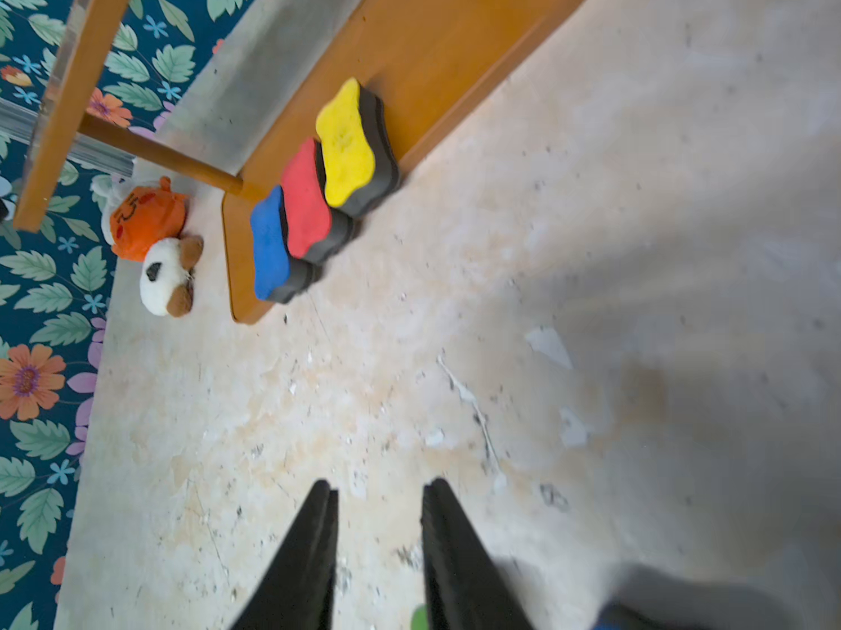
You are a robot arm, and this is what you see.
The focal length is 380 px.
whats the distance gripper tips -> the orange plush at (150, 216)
0.408 metres
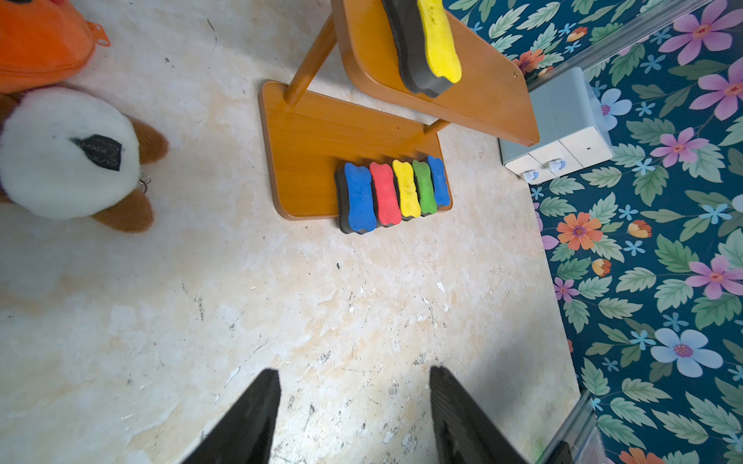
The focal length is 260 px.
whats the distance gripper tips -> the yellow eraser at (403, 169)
0.276 metres
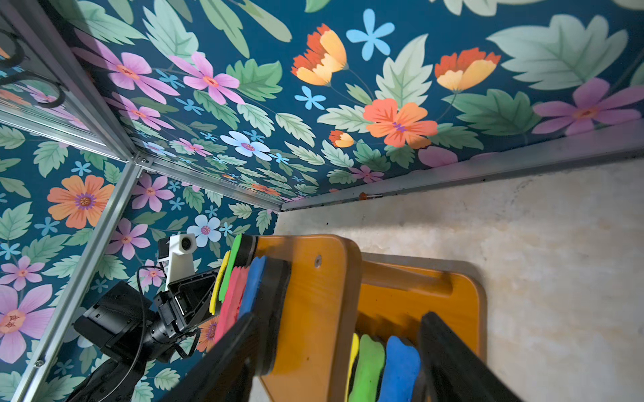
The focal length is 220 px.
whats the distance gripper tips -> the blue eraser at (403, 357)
0.145 metres
